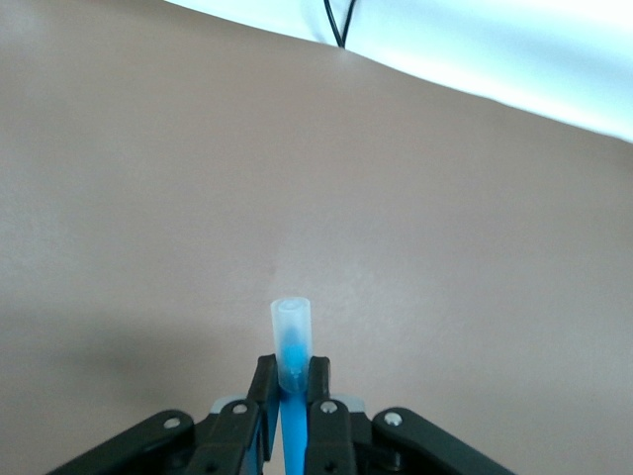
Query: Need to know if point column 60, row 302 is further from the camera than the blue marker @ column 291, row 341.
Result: yes
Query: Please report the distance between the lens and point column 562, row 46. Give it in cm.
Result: 44.4
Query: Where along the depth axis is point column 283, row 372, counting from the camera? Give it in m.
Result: 0.148
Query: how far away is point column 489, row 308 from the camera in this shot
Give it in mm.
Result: 429
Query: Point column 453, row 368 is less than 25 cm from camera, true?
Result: no
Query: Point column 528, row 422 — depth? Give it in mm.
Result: 413
